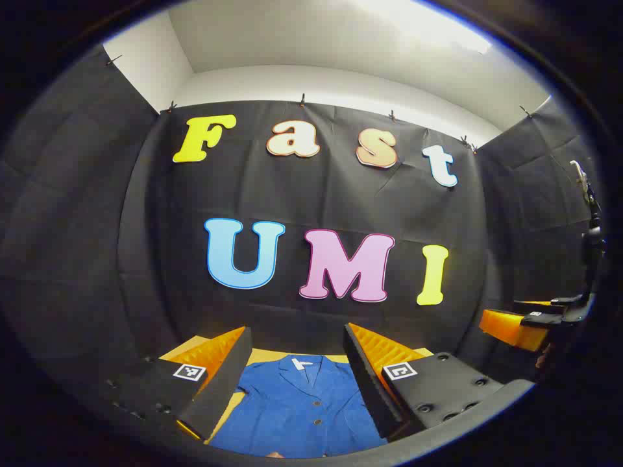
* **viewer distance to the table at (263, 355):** 71.6 cm
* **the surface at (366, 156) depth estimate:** 84.3 cm
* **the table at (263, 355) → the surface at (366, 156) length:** 107.4 cm
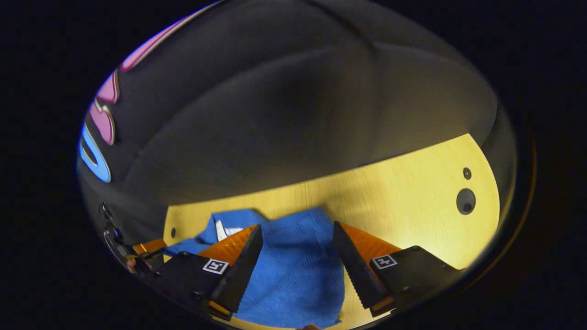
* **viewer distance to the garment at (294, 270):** 18.0 cm
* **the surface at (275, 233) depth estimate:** 23.6 cm
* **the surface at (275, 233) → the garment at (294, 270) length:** 8.3 cm
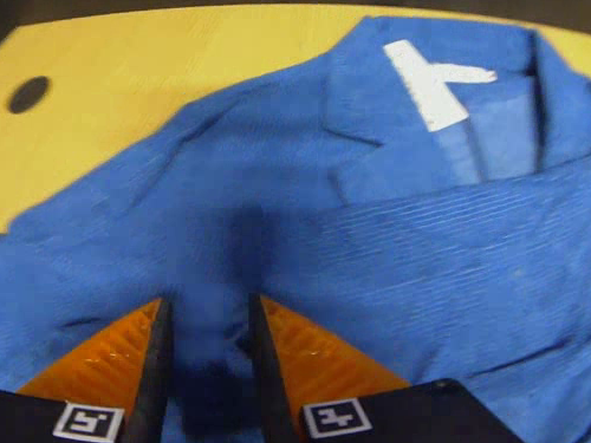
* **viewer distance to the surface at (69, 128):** 28.7 cm
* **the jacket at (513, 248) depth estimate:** 21.3 cm
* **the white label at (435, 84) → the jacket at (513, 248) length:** 16.3 cm
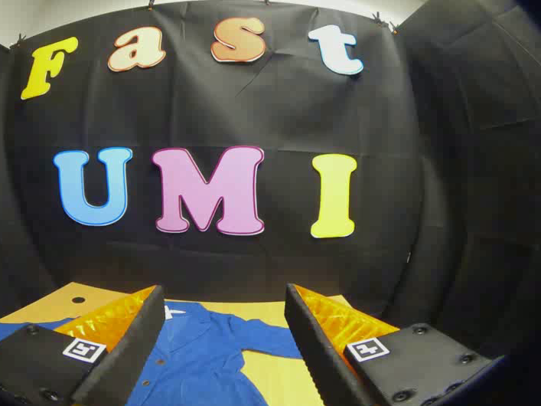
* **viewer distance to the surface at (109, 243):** 75.5 cm
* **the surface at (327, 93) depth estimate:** 78.7 cm
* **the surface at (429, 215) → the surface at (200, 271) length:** 89.7 cm
